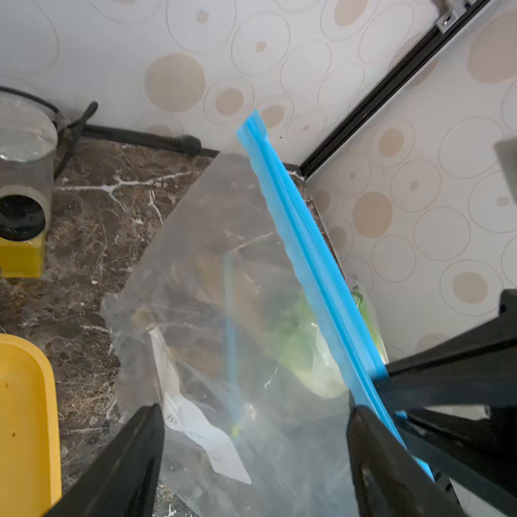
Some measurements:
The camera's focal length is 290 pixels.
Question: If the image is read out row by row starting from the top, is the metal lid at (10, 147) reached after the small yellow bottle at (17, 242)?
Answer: no

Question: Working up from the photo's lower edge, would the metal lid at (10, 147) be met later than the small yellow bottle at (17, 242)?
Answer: yes

